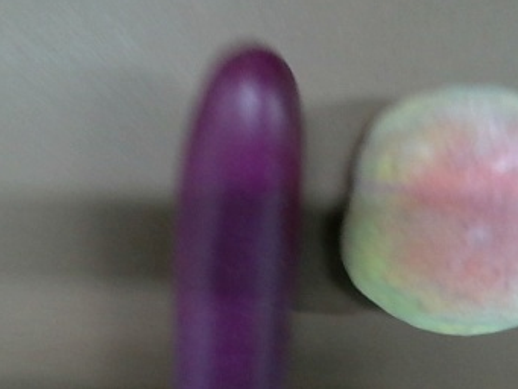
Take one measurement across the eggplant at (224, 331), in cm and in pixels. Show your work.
Real size ≈ 3.6 cm
Opposite edges: (175, 328), (287, 335)
Size in pixels = √((287 − 175)² + (335 − 328)²) = 112 px
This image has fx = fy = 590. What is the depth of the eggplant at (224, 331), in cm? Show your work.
Depth = focal length × real size / size in pixels = 590 × 3.6 / 112 = 19.0 cm
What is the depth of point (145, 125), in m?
0.202
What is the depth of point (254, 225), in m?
0.168
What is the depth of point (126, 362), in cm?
22.1
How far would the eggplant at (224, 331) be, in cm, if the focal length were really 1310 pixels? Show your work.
Depth = focal length × real size / size in pixels = 1310 × 3.6 / 112 = 42.1 cm
